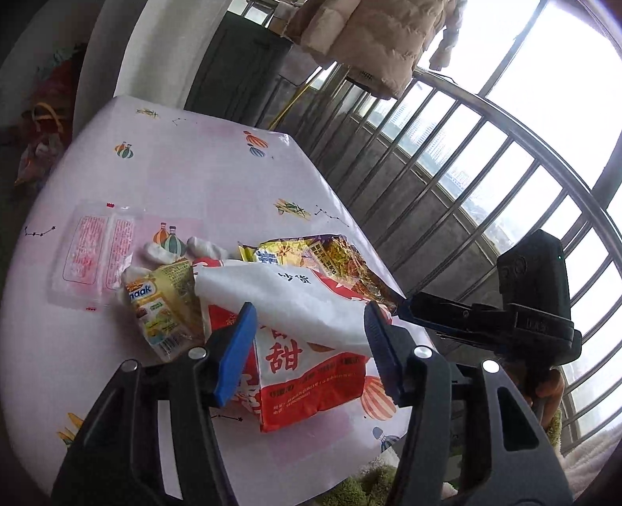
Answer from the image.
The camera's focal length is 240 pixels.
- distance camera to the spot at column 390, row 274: 44.6 centimeters.
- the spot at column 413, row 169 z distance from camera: 101.6 centimeters.
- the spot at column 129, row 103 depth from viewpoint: 38.0 centimeters.
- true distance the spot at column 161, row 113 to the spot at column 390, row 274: 63.5 centimeters.
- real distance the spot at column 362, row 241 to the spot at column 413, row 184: 74.0 centimeters.
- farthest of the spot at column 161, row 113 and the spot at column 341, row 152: The spot at column 341, row 152.
